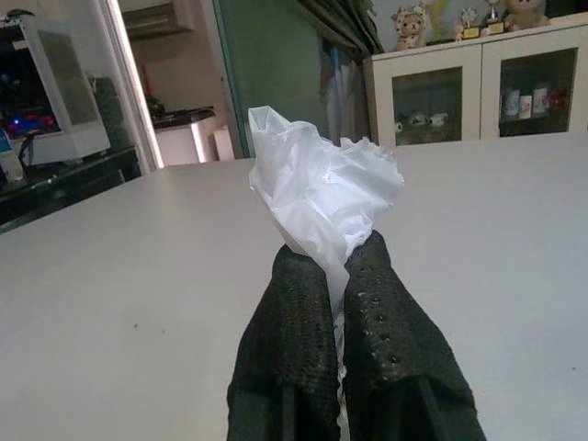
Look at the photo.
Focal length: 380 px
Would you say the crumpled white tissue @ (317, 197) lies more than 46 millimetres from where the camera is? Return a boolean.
true
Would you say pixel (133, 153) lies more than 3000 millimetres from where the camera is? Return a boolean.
false
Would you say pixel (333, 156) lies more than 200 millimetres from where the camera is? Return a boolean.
false
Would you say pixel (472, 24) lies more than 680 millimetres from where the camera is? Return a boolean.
true
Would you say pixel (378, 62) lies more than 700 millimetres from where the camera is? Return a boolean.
true
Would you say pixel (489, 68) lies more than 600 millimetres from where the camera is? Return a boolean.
true
